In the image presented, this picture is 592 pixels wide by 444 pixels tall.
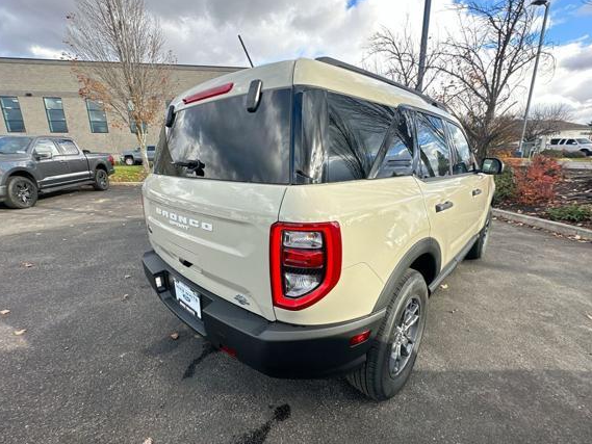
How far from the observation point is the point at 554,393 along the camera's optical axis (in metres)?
2.03

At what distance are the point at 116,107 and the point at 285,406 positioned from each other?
48.4 ft

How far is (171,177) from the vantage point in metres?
2.10

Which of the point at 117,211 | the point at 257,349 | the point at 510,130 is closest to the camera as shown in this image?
the point at 257,349

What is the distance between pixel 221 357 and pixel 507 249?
516 centimetres

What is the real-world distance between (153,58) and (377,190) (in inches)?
568

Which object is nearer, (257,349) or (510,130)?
(257,349)

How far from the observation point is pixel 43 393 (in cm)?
195

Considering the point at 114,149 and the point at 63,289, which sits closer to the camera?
the point at 63,289

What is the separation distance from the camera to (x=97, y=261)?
422 centimetres

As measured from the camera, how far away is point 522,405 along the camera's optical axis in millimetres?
1919

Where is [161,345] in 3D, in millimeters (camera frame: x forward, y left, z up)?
(2471, 1192, -1100)

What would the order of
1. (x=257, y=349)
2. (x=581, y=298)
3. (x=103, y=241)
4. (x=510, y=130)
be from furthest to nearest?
(x=510, y=130), (x=103, y=241), (x=581, y=298), (x=257, y=349)

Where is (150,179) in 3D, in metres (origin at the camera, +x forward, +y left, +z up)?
(2.44, 1.26, 0.37)

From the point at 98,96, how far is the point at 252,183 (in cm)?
1483

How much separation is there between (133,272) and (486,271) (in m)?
4.99

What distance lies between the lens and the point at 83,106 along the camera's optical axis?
24609 millimetres

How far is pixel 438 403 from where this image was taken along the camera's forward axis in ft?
6.31

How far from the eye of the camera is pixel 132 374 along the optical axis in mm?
2139

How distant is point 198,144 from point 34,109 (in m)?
32.4

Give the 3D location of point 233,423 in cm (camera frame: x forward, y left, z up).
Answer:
(176, 40, -128)

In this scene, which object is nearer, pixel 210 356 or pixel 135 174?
pixel 210 356

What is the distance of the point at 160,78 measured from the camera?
13814 mm
